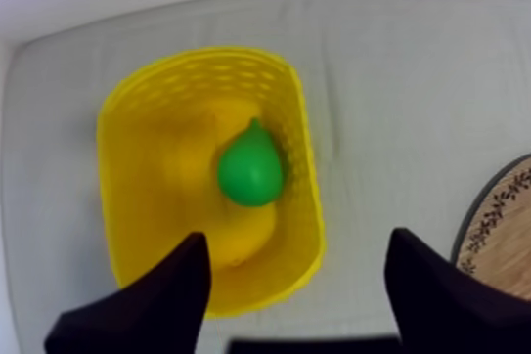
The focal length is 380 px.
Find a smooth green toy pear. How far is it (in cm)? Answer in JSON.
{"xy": [250, 175], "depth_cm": 36.3}
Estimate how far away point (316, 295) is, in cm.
41.3
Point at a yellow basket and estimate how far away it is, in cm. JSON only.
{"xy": [185, 104], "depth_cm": 40.5}
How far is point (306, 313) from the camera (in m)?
0.41
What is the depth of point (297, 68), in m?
0.45
